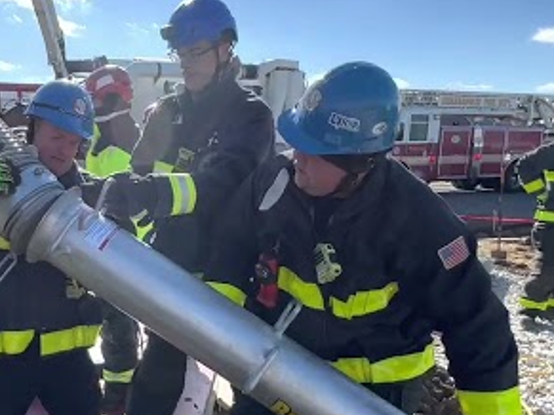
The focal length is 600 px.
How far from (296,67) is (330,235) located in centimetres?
1105

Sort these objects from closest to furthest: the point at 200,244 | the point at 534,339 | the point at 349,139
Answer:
1. the point at 349,139
2. the point at 200,244
3. the point at 534,339

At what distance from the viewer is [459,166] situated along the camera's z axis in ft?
72.2

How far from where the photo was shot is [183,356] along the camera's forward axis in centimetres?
311

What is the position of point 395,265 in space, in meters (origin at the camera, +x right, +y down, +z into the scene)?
(0.44, 0.23, 2.45)

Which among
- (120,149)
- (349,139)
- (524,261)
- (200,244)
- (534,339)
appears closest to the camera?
(349,139)

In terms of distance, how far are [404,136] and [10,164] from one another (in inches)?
791

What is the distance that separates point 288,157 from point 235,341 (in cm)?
107

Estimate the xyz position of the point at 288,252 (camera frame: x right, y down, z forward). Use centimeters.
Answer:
(4, 19, 259)

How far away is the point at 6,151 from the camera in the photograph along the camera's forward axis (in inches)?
88.6

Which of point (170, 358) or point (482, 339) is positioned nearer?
point (482, 339)

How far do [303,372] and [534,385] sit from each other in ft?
14.0

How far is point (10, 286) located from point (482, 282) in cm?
197

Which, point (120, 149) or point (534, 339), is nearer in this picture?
point (120, 149)

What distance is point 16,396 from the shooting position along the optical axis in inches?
104

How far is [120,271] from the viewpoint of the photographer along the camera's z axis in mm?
2157

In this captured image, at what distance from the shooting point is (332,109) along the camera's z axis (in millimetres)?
2325

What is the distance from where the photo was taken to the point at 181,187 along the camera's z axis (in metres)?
2.73

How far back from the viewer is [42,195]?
2.17 m

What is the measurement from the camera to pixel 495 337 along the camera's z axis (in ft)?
7.84

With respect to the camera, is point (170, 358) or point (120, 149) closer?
point (170, 358)

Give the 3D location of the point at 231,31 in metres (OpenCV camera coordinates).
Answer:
(-0.28, -1.01, 3.57)

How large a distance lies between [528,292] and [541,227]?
771 mm
